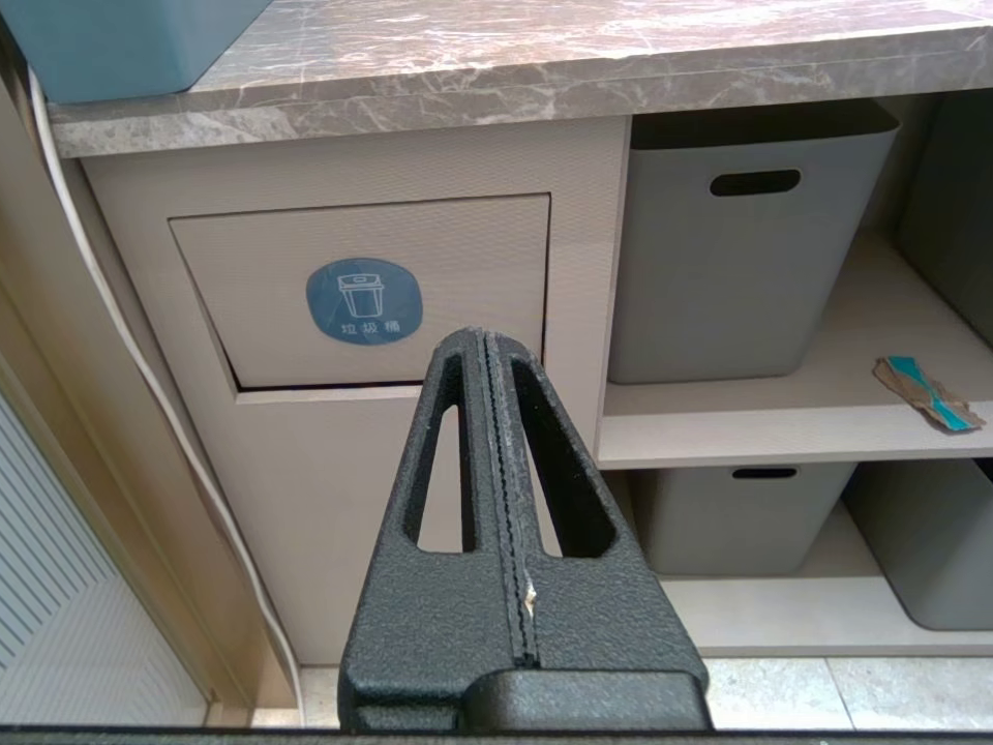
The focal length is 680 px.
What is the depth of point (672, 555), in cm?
101.8
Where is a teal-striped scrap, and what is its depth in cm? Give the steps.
Location: (936, 401)
Opposite edges: (881, 357), (970, 431)
Apparent span = sqrt((970 - 881)^2 + (431 - 357)^2) = 116 px
Actual span: about 12.4 cm
Depth = focal length * actual span / apparent span = 680 * 12.4 / 116 = 72.7 cm
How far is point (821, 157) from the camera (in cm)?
59.6
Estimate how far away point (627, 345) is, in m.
0.760
